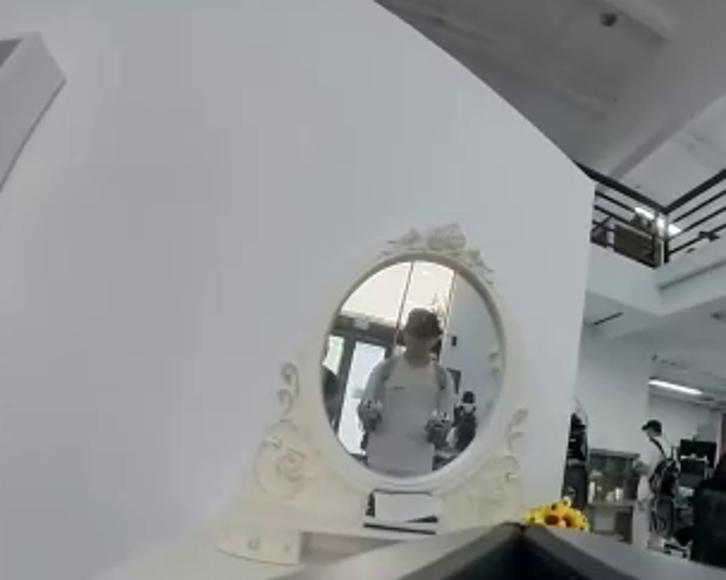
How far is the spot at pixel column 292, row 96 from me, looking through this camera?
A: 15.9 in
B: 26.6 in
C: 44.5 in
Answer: C
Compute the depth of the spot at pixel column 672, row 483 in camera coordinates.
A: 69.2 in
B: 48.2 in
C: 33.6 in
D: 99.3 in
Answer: D
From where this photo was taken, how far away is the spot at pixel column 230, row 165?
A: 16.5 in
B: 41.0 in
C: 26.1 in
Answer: B
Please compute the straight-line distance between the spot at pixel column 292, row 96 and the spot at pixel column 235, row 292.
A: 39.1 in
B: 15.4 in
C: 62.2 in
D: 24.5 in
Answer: D
